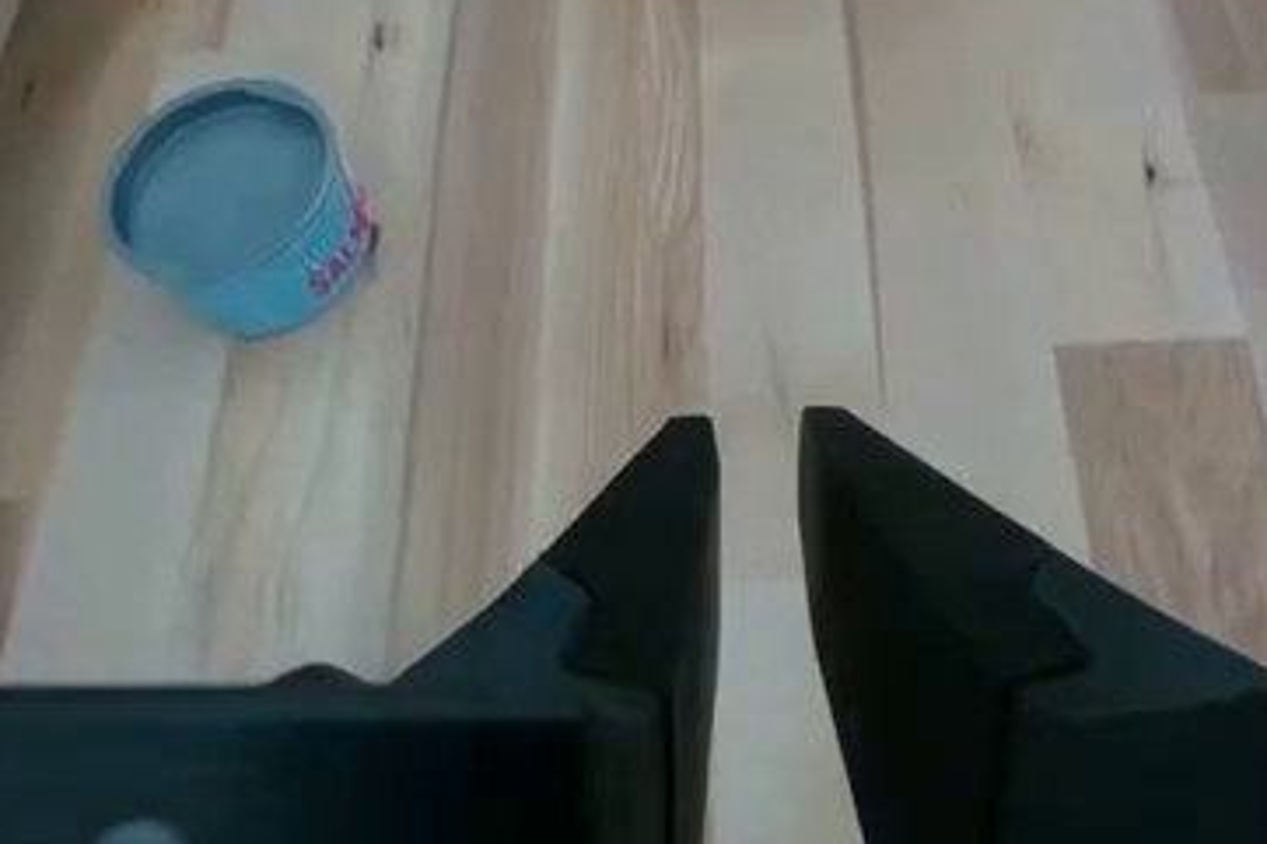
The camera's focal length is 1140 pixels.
> What's the minimum gripper opening that fits around the small salmon can seen at (243,222)?
~2.4 inches
